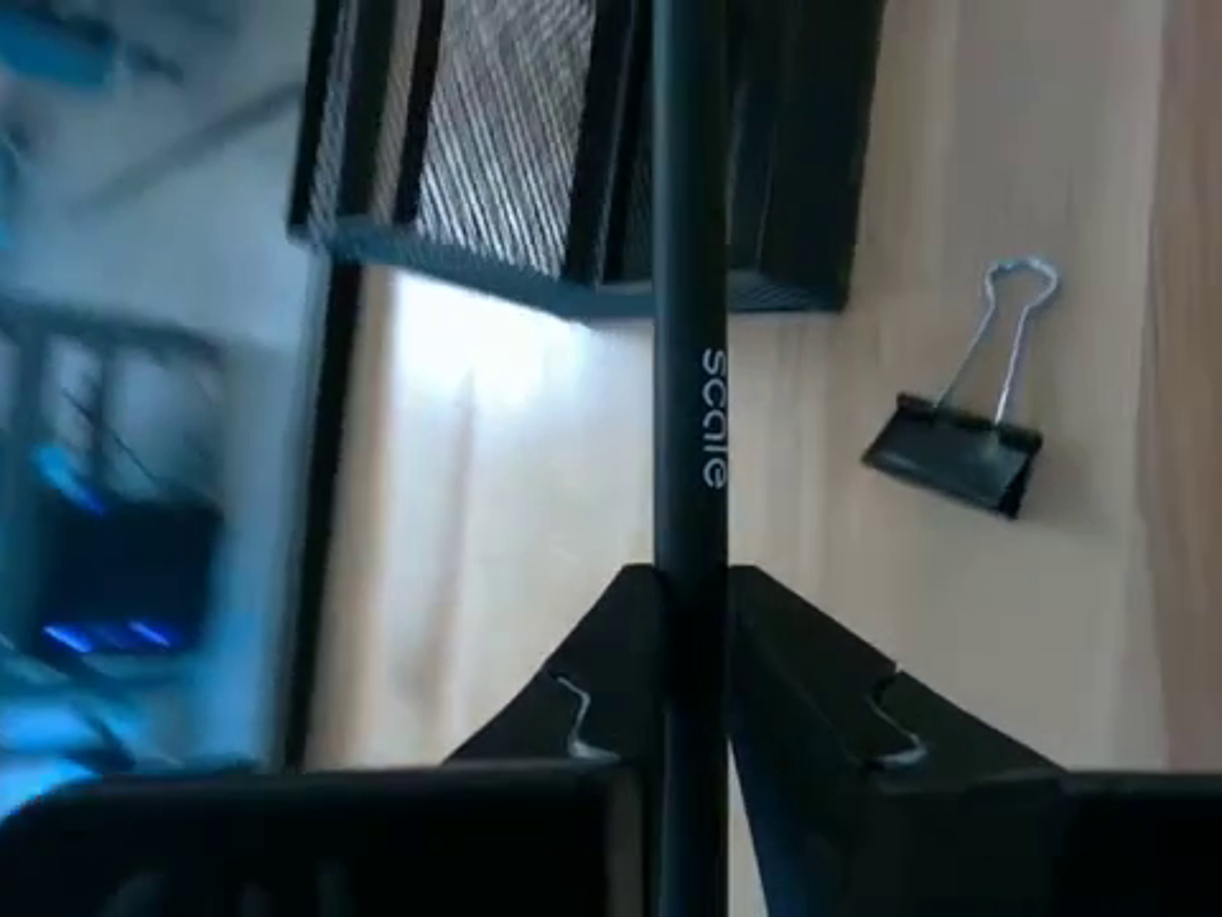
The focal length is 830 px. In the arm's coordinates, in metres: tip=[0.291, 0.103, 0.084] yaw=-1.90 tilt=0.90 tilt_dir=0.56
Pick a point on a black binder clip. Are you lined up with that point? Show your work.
Black binder clip: pixel (955, 439)
Going straight down, the gripper lands at: (1019, 608)
Gap right in the picture ≈ -0.010 m
Gap up in the picture ≈ 0.040 m
Picture right, in the arm's axes = (cos(yaw), sin(yaw)) = (cos(-1.90), sin(-1.90)) = (-0.323, -0.946)
Picture up, in the arm's axes = (-sin(yaw), cos(yaw)) = (0.946, -0.323)
Move = gap right × picture right + gap up × picture up = -0.010 × (-0.323, -0.946) + 0.040 × (0.946, -0.323) = (0.041, -0.003) m
Goal = tip + move = (0.291, 0.103) + (0.041, -0.003) = (0.332, 0.100) m
Length of the move = √(0.041² + (-0.003)²) = 0.041 m
Lined up (within 0.02 m)? 0.041 ≥ 0.02, so no
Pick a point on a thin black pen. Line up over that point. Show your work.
Thin black pen: pixel (691, 383)
Going straight down, the gripper lands at: (1019, 608)
Gap right in the picture ≈ 0.011 m, after correcting for the viewing angle (in raw pixels, the point is left of the landing spot)
Gap up in the picture ≈ 0.026 m
Picture right, in the arm's axes = (cos(yaw), sin(yaw)) = (cos(-1.90), sin(-1.90)) = (-0.323, -0.946)
Picture up, in the arm's axes = (-sin(yaw), cos(yaw)) = (0.946, -0.323)
Move = gap right × picture right + gap up × picture up = 0.011 × (-0.323, -0.946) + 0.026 × (0.946, -0.323) = (0.021, -0.019) m
Goal = tip + move = (0.291, 0.103) + (0.021, -0.019) = (0.312, 0.084) m
Length of the move = √(0.021² + (-0.019)²) = 0.028 m
Already lined up (within 0.02 m)? 0.028 ≥ 0.02, so no
